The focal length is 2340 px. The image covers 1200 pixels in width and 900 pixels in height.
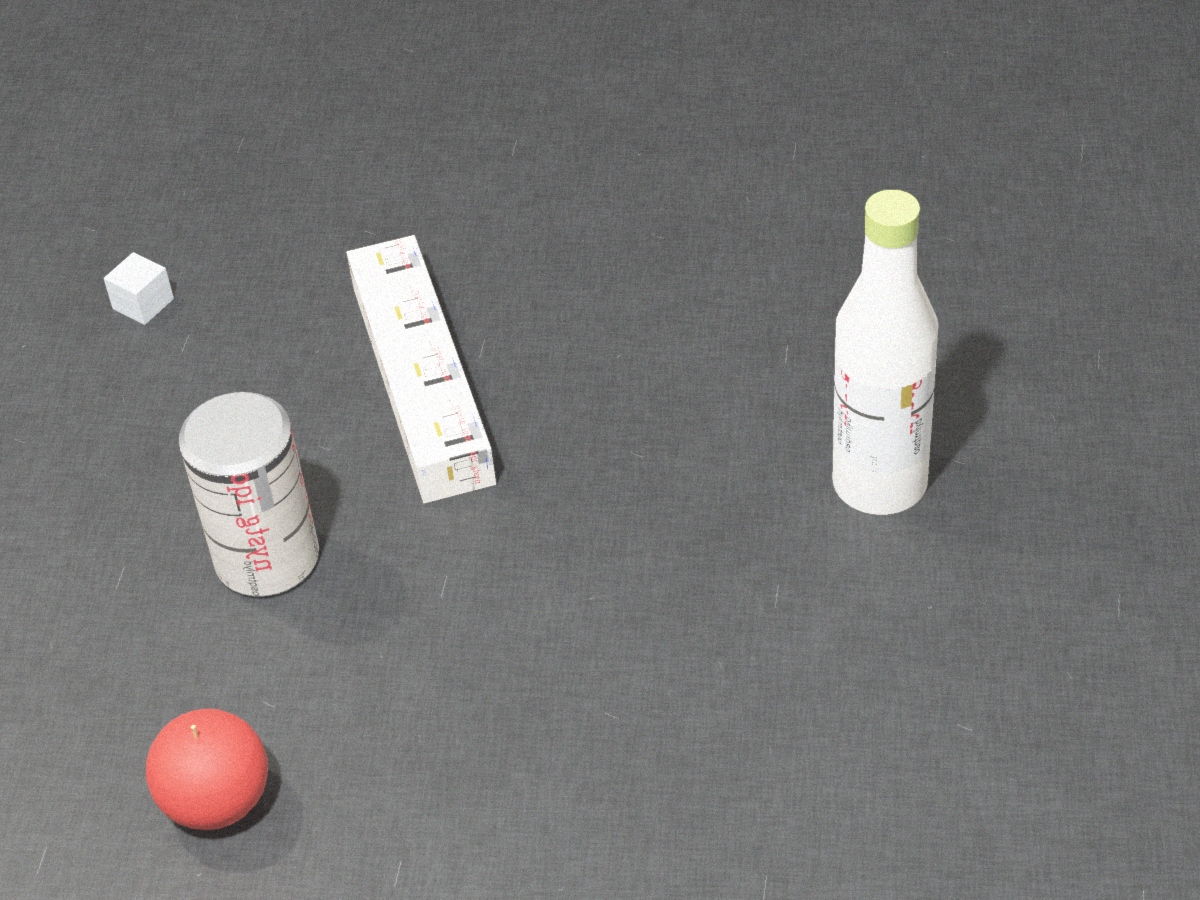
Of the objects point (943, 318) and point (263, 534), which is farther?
point (943, 318)

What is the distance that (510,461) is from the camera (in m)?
1.512

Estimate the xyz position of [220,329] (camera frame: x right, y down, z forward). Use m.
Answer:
(-0.261, -0.083, 1.608)

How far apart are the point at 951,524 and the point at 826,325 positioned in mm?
190

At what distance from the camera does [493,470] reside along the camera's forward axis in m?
1.488

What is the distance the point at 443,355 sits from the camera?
1528 mm

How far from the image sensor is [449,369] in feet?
4.985

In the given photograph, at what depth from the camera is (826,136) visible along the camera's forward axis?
170.5 cm

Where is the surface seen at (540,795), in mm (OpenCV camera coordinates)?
(-34, 198, 1340)

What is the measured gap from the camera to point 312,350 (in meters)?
1.590

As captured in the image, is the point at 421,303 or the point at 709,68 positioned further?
the point at 709,68

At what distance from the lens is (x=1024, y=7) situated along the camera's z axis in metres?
1.790

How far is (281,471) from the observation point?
54.27 inches

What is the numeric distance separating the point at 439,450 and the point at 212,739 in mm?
260

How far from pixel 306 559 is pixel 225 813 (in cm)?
19.5

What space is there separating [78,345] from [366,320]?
0.203 metres

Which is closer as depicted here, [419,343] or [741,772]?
[741,772]
